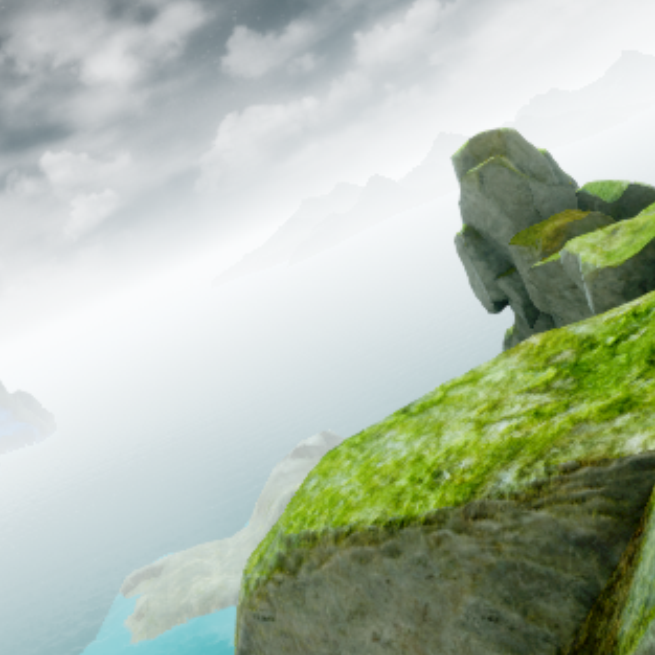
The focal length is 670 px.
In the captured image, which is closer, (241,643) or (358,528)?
(358,528)

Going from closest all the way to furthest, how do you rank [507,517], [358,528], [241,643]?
[507,517] < [358,528] < [241,643]

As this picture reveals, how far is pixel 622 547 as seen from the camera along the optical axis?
192 centimetres

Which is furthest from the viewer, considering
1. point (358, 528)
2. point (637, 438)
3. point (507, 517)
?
point (358, 528)

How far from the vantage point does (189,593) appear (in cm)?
6871

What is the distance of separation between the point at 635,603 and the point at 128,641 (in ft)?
243

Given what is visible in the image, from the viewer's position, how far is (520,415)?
2.42 meters

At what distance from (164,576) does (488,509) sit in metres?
78.8

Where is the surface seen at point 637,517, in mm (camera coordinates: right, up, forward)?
(735, -462, 1892)

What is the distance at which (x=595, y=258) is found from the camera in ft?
60.0

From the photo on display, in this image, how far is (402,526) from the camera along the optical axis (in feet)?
7.40

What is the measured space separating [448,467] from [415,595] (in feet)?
1.34

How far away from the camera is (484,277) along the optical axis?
1008 inches

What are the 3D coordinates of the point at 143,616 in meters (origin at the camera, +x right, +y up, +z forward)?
(-19.30, -29.45, 68.37)

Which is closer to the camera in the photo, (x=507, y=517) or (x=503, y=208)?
(x=507, y=517)

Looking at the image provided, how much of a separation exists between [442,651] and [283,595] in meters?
0.62

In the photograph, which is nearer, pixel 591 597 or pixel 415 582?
pixel 591 597

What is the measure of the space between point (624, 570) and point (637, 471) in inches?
9.6

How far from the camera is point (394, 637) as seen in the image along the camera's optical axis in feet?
7.58

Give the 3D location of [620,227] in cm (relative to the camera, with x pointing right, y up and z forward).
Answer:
(725, 268, 1897)

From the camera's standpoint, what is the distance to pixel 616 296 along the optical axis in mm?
17854

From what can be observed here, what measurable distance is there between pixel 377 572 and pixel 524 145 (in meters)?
25.0

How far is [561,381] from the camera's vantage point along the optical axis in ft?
8.58
